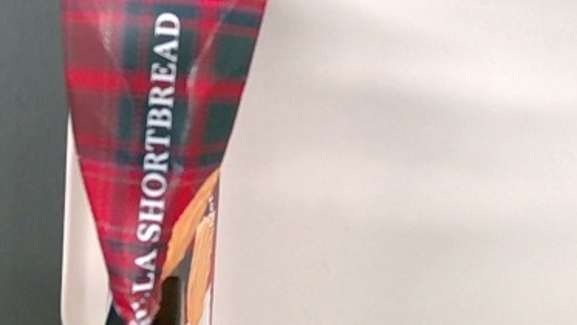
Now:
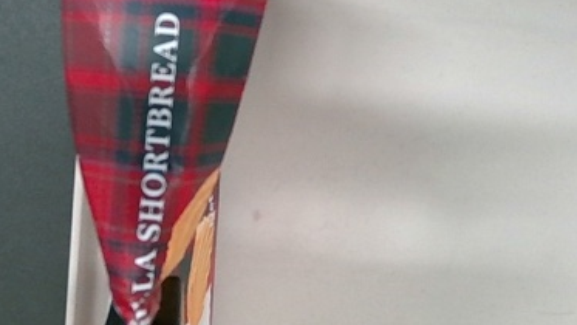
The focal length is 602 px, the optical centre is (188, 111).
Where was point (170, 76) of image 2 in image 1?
moved
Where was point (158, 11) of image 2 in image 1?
moved
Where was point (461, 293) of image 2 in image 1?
[373, 174]
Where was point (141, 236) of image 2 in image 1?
moved
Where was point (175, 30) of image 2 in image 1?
moved
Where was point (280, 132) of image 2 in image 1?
hidden
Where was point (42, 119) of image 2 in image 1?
[42, 40]
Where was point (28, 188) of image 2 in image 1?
[32, 94]
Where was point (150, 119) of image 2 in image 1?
moved
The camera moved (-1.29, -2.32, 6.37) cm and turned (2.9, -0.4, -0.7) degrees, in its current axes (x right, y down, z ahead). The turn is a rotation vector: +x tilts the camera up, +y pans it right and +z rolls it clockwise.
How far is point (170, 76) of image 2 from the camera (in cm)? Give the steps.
Same point in image 1: it moved, so can't triangulate
Depth by eye ≈ 10.5 cm
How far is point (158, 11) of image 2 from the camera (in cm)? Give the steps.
Same point in image 1: it moved, so can't triangulate
Depth by eye ≈ 10.4 cm
